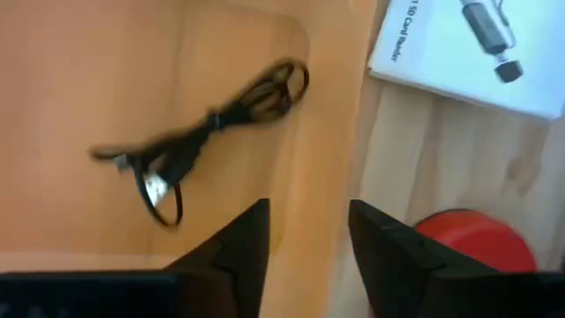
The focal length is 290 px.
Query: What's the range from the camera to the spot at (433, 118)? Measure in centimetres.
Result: 21.4
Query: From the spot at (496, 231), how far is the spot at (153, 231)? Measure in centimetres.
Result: 24.2
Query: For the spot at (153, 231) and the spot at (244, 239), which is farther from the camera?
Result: spot at (153, 231)
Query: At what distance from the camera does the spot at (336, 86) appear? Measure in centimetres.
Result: 19.4
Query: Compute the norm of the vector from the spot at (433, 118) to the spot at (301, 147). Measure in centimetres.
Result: 10.5
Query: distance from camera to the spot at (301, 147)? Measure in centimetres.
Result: 19.5
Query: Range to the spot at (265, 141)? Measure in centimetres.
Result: 18.8
